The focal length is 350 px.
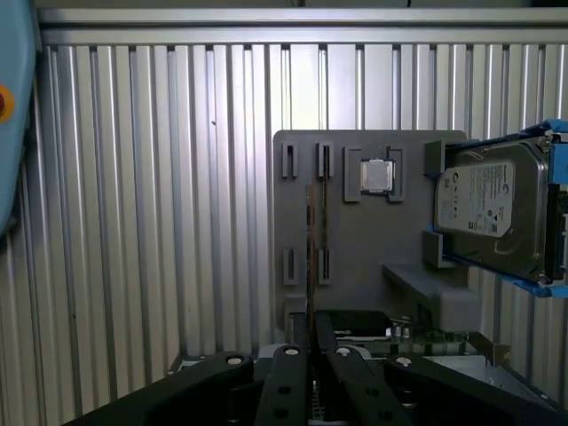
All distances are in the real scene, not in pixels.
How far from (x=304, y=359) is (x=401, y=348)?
0.33 meters

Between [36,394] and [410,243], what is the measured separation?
446 millimetres

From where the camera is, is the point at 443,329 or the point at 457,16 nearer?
the point at 443,329

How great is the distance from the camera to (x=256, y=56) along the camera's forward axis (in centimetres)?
36.5

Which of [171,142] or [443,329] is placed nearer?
[443,329]

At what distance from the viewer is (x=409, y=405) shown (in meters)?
0.11

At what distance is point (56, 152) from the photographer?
0.37 meters

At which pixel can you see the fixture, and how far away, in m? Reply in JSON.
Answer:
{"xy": [355, 240], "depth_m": 0.376}

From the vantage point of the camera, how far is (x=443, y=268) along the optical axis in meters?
0.38

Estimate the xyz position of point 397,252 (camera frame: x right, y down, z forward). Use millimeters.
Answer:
(121, 38, 378)

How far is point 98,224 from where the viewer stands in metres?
0.37

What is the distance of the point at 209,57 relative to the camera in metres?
0.37

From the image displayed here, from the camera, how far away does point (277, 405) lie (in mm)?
83

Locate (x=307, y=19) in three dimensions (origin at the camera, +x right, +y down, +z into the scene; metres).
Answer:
(0.024, -0.206, 0.361)

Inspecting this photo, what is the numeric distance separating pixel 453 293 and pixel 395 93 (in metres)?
0.23

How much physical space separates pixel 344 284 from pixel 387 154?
0.474 ft

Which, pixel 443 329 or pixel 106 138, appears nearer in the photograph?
pixel 443 329

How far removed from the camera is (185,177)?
37.2 cm

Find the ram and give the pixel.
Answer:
[310,257]
